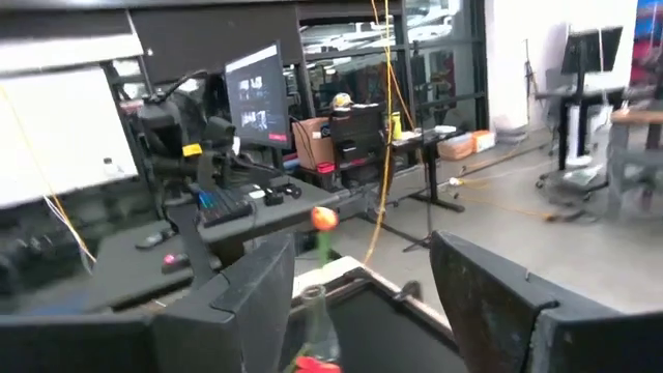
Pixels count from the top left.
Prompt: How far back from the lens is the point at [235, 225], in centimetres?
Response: 104.0 cm.

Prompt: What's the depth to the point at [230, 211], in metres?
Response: Somewhere near 1.067 m.

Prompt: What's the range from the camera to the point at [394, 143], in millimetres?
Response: 2919 mm from the camera.

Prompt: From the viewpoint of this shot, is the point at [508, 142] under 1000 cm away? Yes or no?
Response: Yes.

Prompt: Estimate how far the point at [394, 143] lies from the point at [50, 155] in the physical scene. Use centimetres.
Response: The distance is about 270.6 cm.

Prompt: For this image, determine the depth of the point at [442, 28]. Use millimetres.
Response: 4655 mm or so.

